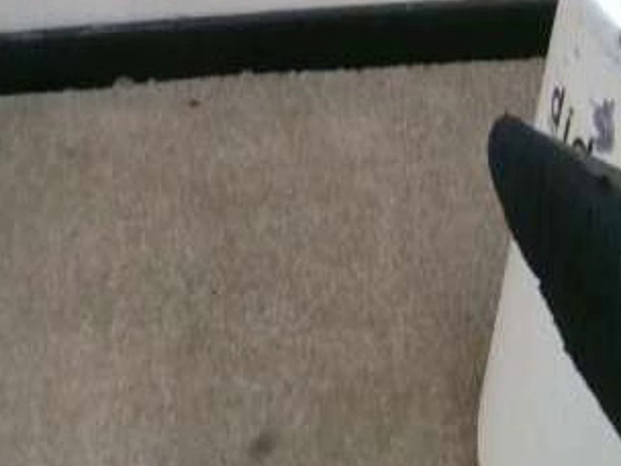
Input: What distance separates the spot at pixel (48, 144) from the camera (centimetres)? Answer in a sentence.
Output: Measured from the camera, the spot at pixel (48, 144) is 57.7 cm away.
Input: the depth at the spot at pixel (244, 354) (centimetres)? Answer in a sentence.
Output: From the viewpoint of this photo, the spot at pixel (244, 354) is 48.0 cm away.
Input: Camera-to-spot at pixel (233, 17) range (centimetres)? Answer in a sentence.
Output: The z-distance from the camera to the spot at pixel (233, 17) is 61.7 cm.
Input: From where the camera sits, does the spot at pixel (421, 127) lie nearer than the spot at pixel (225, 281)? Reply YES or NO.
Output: NO
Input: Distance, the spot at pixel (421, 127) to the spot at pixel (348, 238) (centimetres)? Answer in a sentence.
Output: The 3D distance between the spot at pixel (421, 127) and the spot at pixel (348, 238) comes to 13.1 cm.
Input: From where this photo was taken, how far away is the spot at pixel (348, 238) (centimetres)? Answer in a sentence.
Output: The photo places the spot at pixel (348, 238) at a depth of 54.7 cm.
